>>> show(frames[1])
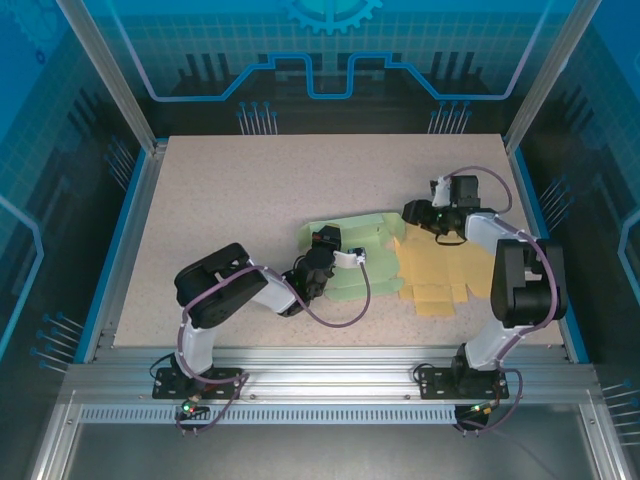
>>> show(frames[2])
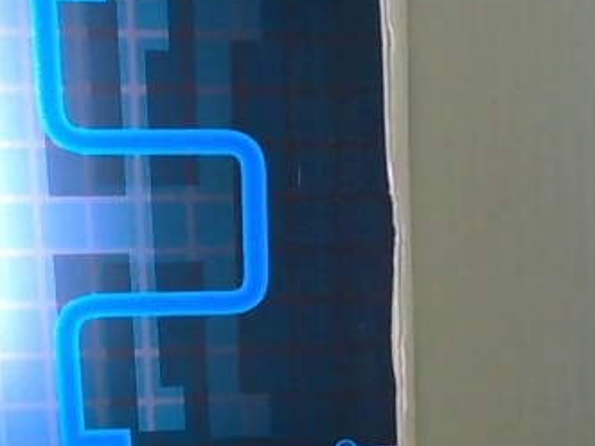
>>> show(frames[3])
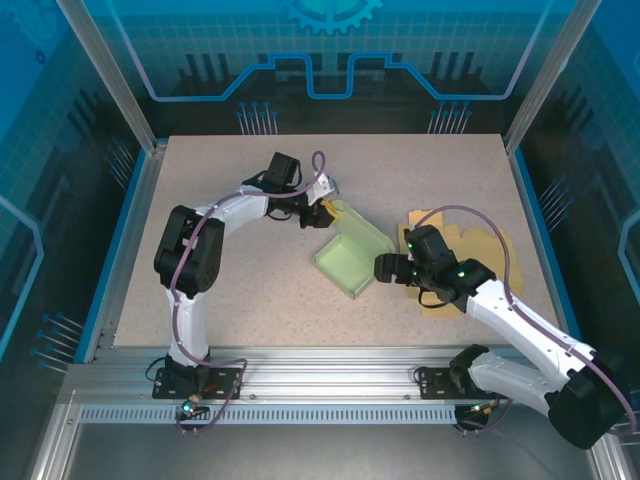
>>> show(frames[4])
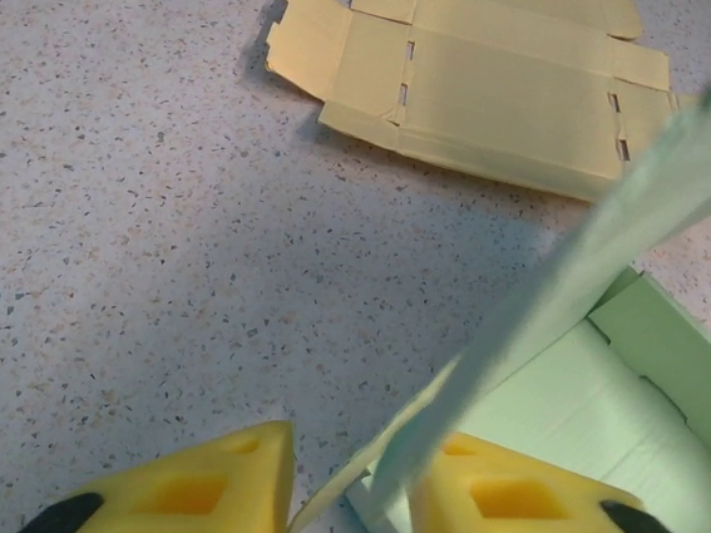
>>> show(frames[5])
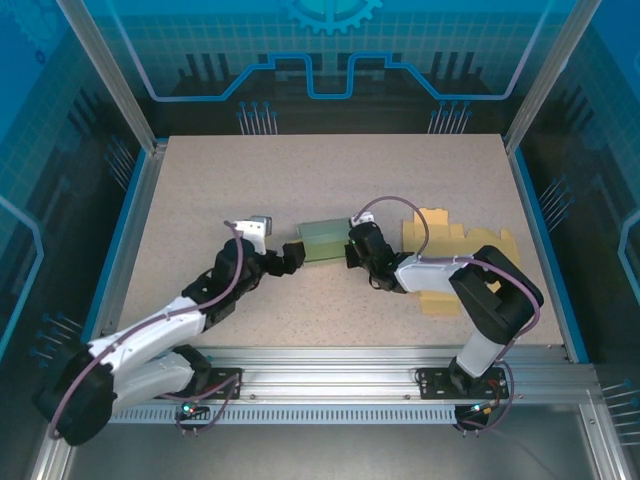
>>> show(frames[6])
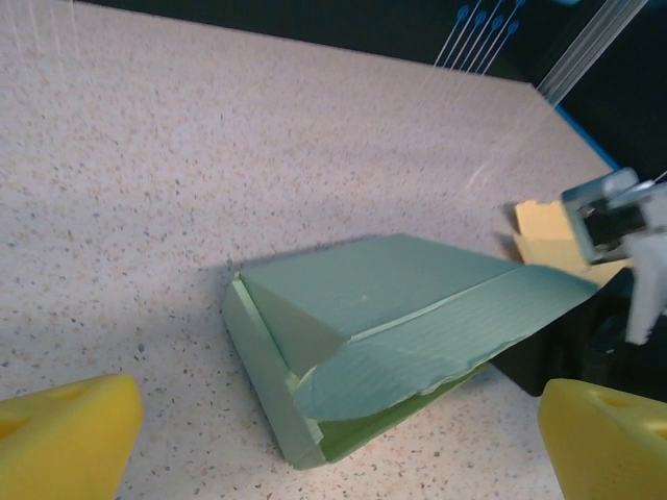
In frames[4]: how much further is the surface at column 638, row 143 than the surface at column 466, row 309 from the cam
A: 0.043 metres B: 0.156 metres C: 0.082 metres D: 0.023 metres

C

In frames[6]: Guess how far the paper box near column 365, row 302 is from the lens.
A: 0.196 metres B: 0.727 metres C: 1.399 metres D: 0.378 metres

A

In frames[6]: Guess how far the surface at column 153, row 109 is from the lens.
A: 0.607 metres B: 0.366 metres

B

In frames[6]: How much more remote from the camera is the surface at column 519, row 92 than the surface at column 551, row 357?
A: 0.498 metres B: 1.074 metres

A

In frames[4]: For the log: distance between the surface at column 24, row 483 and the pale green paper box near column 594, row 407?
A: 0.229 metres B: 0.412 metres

A

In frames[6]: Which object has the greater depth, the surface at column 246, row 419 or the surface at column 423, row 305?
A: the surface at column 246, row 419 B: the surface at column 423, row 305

A

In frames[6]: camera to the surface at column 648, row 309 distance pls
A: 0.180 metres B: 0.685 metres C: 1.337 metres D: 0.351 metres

A

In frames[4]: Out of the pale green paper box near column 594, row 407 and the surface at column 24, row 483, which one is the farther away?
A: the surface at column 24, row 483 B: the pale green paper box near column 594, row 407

B

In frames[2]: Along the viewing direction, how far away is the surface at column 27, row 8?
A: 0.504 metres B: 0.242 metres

A

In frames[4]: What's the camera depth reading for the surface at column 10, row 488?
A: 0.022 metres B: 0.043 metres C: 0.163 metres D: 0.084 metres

C

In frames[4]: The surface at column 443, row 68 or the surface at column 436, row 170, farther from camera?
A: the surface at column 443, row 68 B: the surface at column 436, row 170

A

